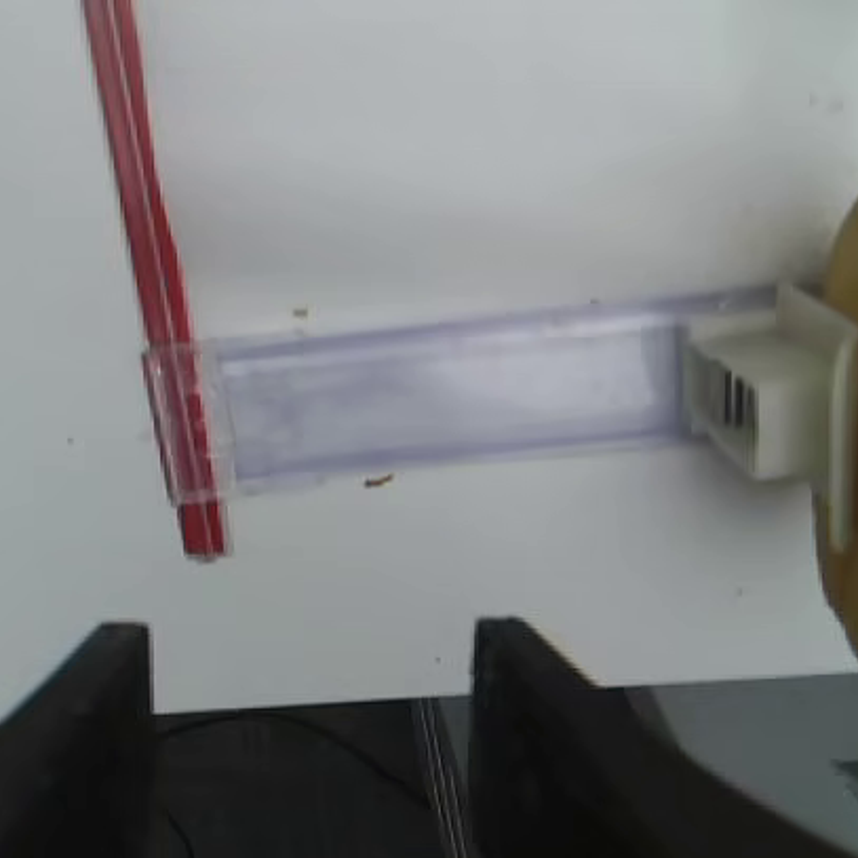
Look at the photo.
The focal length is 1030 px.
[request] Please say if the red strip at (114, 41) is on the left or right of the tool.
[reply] left
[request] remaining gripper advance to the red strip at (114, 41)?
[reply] approx. 131 millimeters
